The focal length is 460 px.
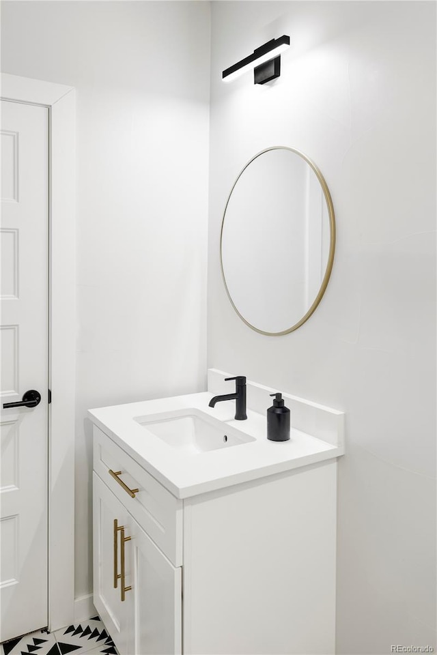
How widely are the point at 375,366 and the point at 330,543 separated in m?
0.58

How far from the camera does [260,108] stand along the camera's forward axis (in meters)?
1.72

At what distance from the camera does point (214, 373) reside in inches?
79.4

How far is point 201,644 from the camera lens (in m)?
1.20

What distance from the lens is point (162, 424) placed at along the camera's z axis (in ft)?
5.83

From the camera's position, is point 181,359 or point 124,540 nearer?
point 124,540

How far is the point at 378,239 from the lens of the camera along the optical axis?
1.28 metres

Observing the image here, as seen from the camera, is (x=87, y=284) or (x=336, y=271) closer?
(x=336, y=271)

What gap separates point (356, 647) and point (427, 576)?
15.7 inches

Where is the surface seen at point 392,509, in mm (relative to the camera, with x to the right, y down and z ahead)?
(477, 498, 1262)

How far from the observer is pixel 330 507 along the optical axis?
4.66ft

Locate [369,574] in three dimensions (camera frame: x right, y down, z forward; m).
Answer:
(0.44, 0.72, 1.34)

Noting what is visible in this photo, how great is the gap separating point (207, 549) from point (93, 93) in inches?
65.4

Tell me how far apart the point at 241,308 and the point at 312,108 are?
750mm

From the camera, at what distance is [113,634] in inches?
64.3

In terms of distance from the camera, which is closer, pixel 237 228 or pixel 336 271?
pixel 336 271

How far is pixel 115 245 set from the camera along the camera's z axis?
6.12 feet

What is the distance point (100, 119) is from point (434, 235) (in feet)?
4.40

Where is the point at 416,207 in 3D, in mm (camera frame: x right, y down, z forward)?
(503, -304, 1170)

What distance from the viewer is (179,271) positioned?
202cm

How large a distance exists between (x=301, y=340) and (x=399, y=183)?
1.91 ft
